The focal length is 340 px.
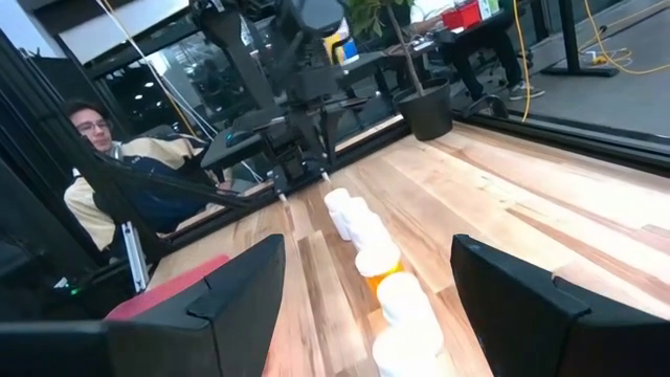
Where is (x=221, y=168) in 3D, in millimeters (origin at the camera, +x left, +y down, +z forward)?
(439, -79, 1234)

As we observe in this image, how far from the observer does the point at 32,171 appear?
129.9 centimetres

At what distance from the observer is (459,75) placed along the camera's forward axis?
9.595 feet

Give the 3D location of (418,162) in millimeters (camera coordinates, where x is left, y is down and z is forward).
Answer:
(-145, -51, 643)

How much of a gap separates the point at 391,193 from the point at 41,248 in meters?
0.792

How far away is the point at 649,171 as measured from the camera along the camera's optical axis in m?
0.373

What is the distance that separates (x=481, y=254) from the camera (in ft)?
0.290

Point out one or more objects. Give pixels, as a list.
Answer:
- seated person [157, 198]

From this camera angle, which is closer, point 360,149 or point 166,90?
point 360,149

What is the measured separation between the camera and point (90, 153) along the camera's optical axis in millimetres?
660

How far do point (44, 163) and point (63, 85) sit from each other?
1.431 meters

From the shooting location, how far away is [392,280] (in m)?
0.292

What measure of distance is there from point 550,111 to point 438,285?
8.683ft

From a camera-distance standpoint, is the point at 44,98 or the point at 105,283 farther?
the point at 105,283

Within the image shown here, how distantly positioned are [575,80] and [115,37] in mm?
4003

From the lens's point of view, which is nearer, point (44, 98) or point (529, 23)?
point (44, 98)

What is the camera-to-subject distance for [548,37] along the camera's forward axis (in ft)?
12.089

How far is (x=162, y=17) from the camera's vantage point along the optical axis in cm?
310.8
